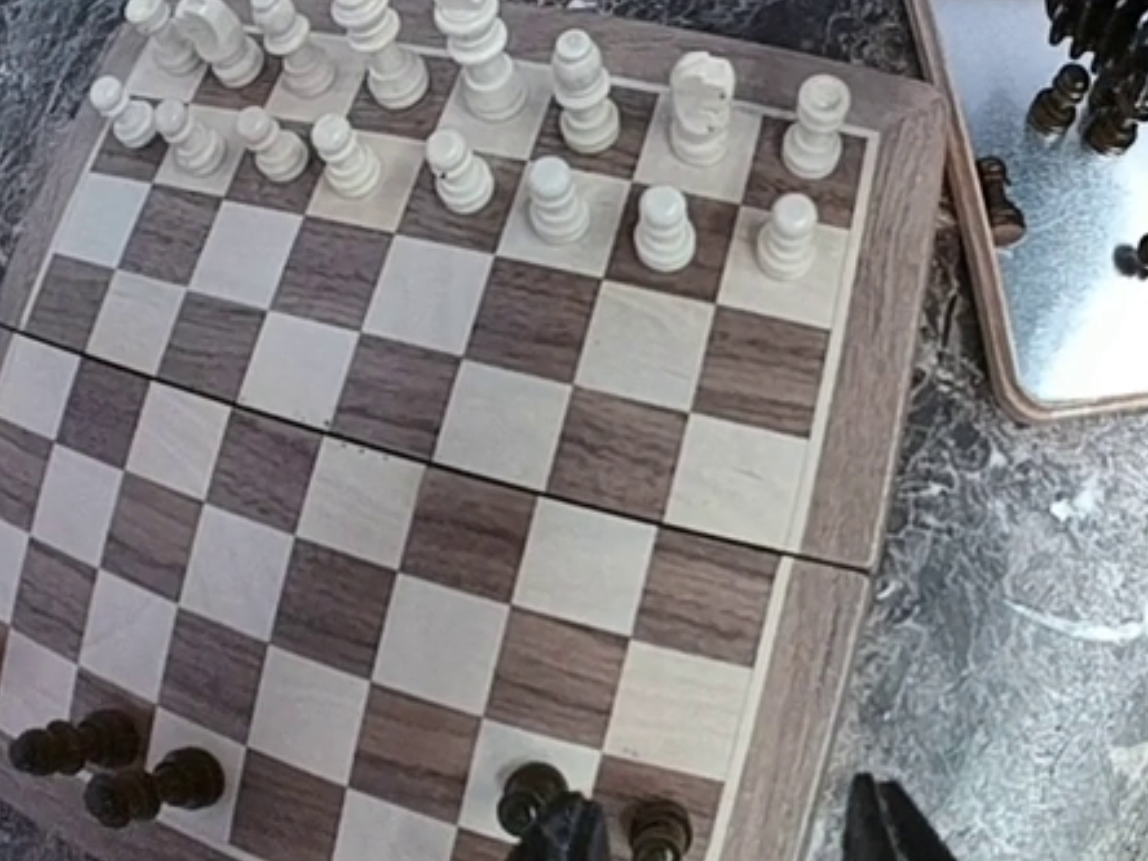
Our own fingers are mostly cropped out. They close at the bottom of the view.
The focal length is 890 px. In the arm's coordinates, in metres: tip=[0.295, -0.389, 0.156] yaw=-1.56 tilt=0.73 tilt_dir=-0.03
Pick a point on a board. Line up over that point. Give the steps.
Board: pixel (404, 500)
Spot straight below the gripper: (712, 723)
Gap right in the image: about -0.077 m
Gap up in the image: about 0.056 m
Image right, in the arm's axes = (cos(yaw), sin(yaw)) = (cos(-1.56), sin(-1.56)) = (0.011, -1.000)
Image up, in the arm's axes = (-sin(yaw), cos(yaw)) = (1.000, 0.011)
Move = gap right * image right + gap up * image up = -0.077 * (0.011, -1.000) + 0.056 * (1.000, 0.011) = (0.055, 0.078) m
Goal = tip + move = (0.295, -0.389) + (0.055, 0.078) = (0.350, -0.311) m
Distance to move = sqrt(0.055^2 + 0.078^2) = 0.095 m
Already lined up (within 0.02 m)? 0.095 >= 0.02, so no
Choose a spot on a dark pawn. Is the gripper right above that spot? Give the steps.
Dark pawn: pixel (187, 779)
Spot straight below the gripper: (712, 723)
Gap right in the image: about -0.134 m
Gap up in the image: about -0.022 m
Image right, in the arm's axes = (cos(yaw), sin(yaw)) = (cos(-1.56), sin(-1.56)) = (0.011, -1.000)
Image up, in the arm's axes = (-sin(yaw), cos(yaw)) = (1.000, 0.011)
Move = gap right * image right + gap up * image up = -0.134 * (0.011, -1.000) + (-0.022) * (1.000, 0.011) = (-0.023, 0.134) m
Goal = tip + move = (0.295, -0.389) + (-0.023, 0.134) = (0.272, -0.255) m
Distance to move = sqrt((-0.023)^2 + 0.134^2) = 0.136 m
Lined up (within 0.02 m)? 0.136 >= 0.02, so no
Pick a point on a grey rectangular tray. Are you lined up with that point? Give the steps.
Grey rectangular tray: pixel (1087, 337)
Spot straight below the gripper: (712, 723)
Gap right in the image: about 0.117 m
Gap up in the image: about 0.105 m
Image right, in the arm's axes = (cos(yaw), sin(yaw)) = (cos(-1.56), sin(-1.56)) = (0.011, -1.000)
Image up, in the arm's axes = (-sin(yaw), cos(yaw)) = (1.000, 0.011)
Move = gap right * image right + gap up * image up = 0.117 * (0.011, -1.000) + 0.105 * (1.000, 0.011) = (0.106, -0.116) m
Goal = tip + move = (0.295, -0.389) + (0.106, -0.116) = (0.401, -0.505) m
Distance to move = sqrt(0.106^2 + (-0.116)^2) = 0.157 m
Lined up (within 0.02 m)? 0.157 >= 0.02, so no
